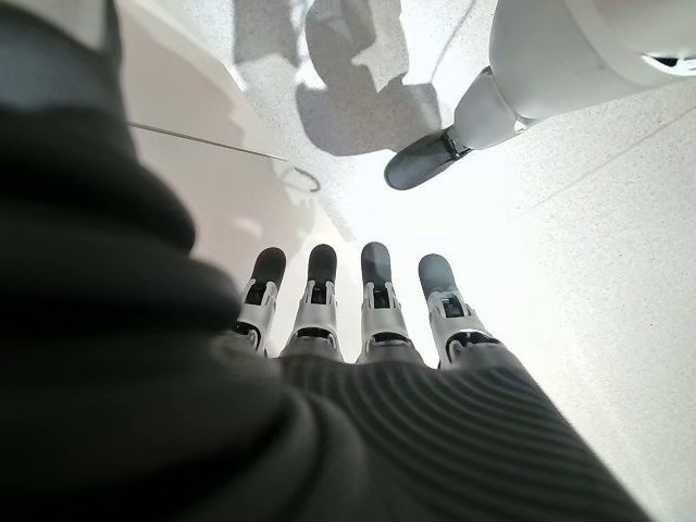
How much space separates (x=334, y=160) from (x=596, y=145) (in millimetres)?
410

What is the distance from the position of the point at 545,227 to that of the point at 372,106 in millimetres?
355

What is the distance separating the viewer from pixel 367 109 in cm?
52.3

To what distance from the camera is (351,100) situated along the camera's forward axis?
0.522m

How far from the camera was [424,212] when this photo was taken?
563mm

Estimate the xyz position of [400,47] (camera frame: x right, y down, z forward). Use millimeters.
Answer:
(124, -329, 491)

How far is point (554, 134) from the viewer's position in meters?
0.502

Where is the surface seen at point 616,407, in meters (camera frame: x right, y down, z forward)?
(0.582, 0.284, 0.620)

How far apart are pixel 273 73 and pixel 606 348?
30.20 inches

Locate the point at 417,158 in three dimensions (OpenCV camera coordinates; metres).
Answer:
(0.154, -0.165, 0.508)

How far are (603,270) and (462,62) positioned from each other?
16.61 inches

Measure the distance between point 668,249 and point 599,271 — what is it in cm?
10.8

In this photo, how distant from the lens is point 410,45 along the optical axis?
48.9 centimetres

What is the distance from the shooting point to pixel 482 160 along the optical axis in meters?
0.527

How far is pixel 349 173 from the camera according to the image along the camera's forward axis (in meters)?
0.558

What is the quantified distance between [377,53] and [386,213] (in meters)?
0.248

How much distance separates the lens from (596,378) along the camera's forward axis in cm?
60.9

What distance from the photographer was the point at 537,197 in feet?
1.745
